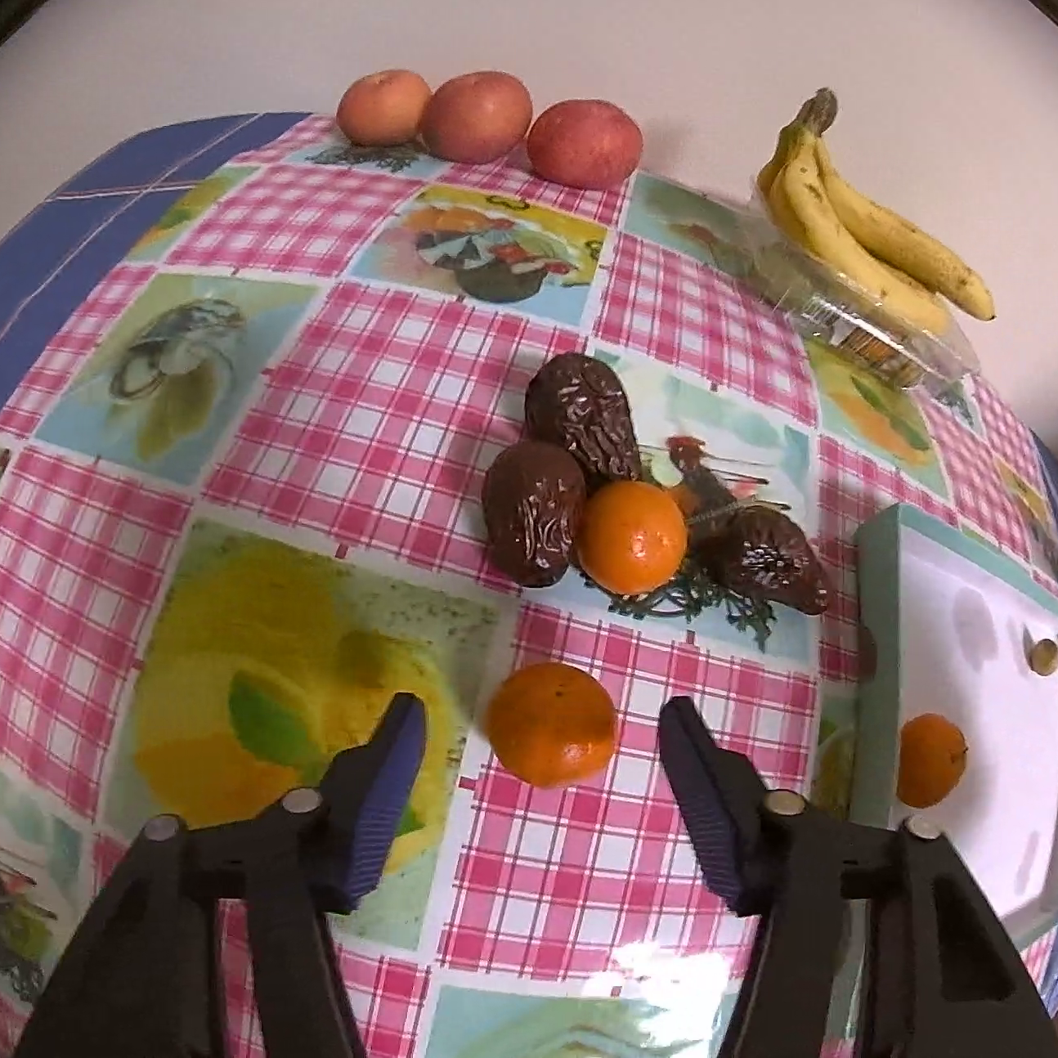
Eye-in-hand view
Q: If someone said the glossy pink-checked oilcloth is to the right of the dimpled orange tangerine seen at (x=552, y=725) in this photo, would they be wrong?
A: Yes.
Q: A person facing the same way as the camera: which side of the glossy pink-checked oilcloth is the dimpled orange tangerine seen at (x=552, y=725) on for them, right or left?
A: Right.
